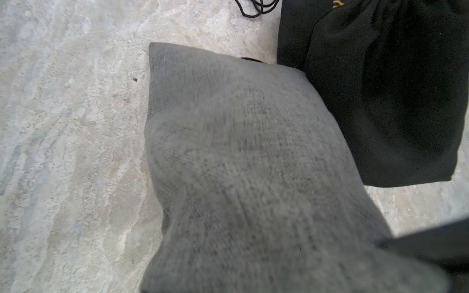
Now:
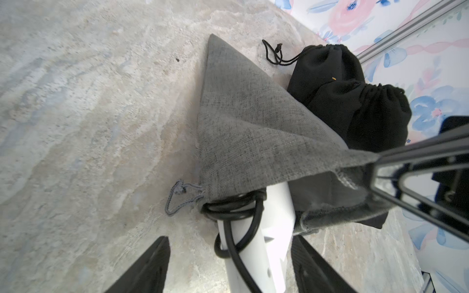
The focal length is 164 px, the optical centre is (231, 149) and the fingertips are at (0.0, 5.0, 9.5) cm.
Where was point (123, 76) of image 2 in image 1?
[88, 126]
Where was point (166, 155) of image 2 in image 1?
[151, 185]
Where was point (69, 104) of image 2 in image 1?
[54, 175]
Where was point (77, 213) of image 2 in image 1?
[91, 263]
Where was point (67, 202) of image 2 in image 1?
[81, 257]
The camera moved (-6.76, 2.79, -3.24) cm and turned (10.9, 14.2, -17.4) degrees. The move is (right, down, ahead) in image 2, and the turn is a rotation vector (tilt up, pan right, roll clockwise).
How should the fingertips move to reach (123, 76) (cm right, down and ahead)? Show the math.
Same point in image 1: (88, 126)
Lens distortion: small
With the camera's turn undone = (88, 126) rotated by (-10.9, -14.2, 17.4) degrees = (18, 95)
Parallax in x = 18 - 123 = -105 px
Pixels from centre = 18 - 231 = -213 px
Depth = (focal length · move right - pixels from centre · move ahead) / parallax = (164 · (-6.76) - (-213) · (-3.24)) / (-105) = (-1108.64 - 690.12) / (-105) = -1798.76 / (-105) = 17.1 cm
Right of the camera ≈ -11.2 cm
Down from the camera ≈ -7.1 cm
Offset = (right, down, depth) - fingertips = (-11.2, -7.1, 17.1) - (0.0, 5.0, 9.5) = (-11.2, -12.1, 7.6) cm
If I closed now, would that point be between the fingertips? no
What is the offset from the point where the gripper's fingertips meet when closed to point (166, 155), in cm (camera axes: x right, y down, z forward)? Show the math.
Same point in image 1: (151, 185)
Lens distortion: small
With the camera's turn undone = (151, 185) rotated by (-10.9, -14.2, 17.4) degrees = (71, 190)
Parallax in x = 71 - 166 = -95 px
Pixels from centre = 71 - 231 = -160 px
Depth = (focal length · move right - pixels from centre · move ahead) / parallax = (164 · (-6.76) - (-160) · (-3.24)) / (-95) = (-1108.64 - 518.4) / (-95) = -1627.04 / (-95) = 17.1 cm
Right of the camera = (x - centre x) · depth / focal length = (166 - 231) · 17.1 / 164 = -6.8 cm
Down from the camera = (y - centre y) · depth / focal length = (155 - 149) · 17.1 / 164 = 0.6 cm
Offset = (right, down, depth) - fingertips = (-6.8, 0.6, 17.1) - (0.0, 5.0, 9.5) = (-6.8, -4.4, 7.6) cm
If I closed now, would that point be between the fingertips? no
